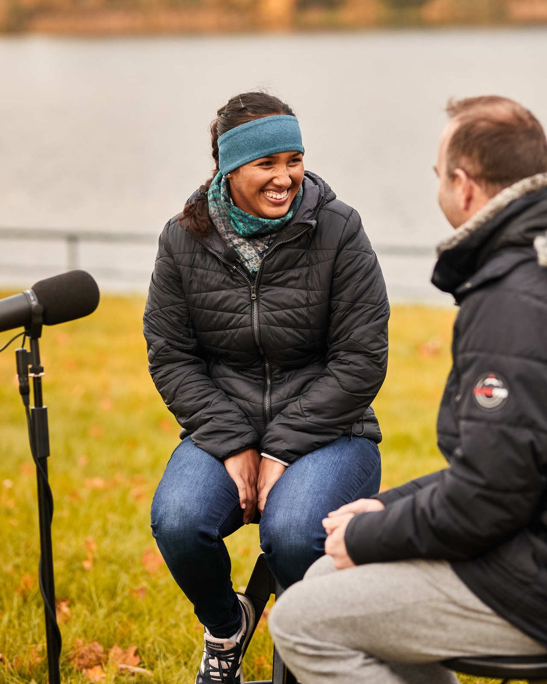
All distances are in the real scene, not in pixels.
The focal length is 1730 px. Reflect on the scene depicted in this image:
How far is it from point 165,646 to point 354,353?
1.43 metres

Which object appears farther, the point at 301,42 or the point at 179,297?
the point at 301,42

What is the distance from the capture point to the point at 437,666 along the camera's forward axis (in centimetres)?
404

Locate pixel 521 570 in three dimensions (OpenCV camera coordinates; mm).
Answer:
(499, 459, 3473)

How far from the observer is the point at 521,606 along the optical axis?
3.48 m

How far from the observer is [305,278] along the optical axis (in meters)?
5.26

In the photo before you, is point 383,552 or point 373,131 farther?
point 373,131

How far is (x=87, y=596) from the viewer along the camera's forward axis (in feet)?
21.9

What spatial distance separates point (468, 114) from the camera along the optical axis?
3.69 metres

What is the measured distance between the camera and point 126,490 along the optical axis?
30.1ft

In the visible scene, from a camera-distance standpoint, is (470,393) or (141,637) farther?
(141,637)

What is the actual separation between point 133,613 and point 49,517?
89.1 inches

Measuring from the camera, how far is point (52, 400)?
508 inches

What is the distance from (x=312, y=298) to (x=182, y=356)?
50cm

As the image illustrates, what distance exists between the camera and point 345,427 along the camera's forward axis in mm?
5207

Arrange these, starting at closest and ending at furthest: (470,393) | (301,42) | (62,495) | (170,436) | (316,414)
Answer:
(470,393) → (316,414) → (62,495) → (170,436) → (301,42)

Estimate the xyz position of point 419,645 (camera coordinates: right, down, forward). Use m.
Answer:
(0.31, 0.64, 3.66)

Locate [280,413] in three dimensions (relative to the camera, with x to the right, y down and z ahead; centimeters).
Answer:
(2, 22, 527)

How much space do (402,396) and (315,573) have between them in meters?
8.79

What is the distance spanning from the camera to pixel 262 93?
5.35m

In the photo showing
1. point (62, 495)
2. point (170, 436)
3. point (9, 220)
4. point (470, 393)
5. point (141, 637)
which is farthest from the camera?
point (9, 220)

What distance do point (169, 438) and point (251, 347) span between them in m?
5.98

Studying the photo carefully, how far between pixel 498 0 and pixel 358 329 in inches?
1884
